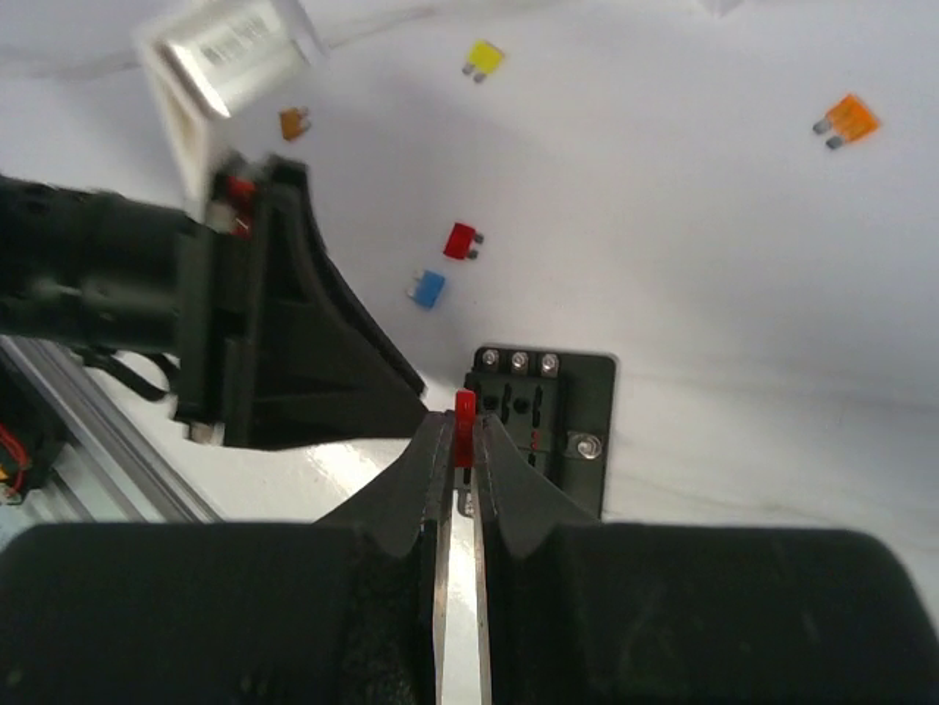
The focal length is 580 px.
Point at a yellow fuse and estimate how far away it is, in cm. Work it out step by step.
Location: (484, 59)
Endpoints: (473, 76), (493, 45)
Span in the image = √((493 - 473)² + (76 - 45)²) = 37 px
Actual span ≈ 2.0 cm
Depth = focal length × actual span / span in the image = 580 × 2.0 / 37 = 31.4 cm
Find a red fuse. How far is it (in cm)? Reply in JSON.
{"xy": [464, 235], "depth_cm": 30.8}
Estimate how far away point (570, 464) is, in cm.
26.8
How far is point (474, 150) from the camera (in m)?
0.314
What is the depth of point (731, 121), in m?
0.266
